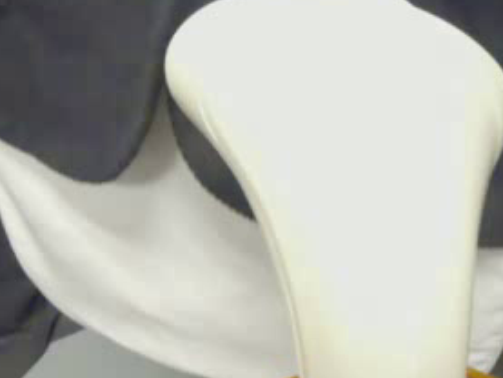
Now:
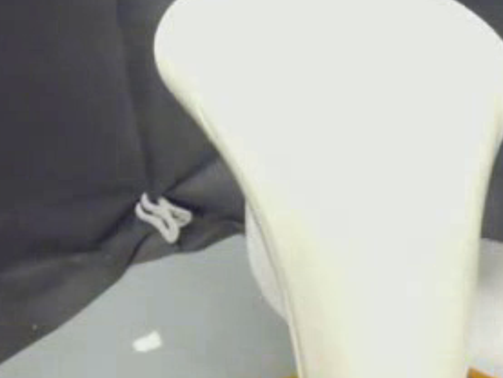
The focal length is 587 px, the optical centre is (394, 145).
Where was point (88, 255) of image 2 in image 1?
[10, 337]
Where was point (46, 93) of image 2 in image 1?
out of view
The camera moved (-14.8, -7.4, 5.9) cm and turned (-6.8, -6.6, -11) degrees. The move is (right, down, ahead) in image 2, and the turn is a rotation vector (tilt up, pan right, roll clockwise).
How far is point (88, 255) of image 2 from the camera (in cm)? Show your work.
Same point in image 1: (10, 337)
Lens distortion: too large to triangulate
Estimated depth ≈ 117.3 cm
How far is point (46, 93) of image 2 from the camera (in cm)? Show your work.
Same point in image 1: out of view, so can't triangulate
Estimated depth ≈ 85.1 cm
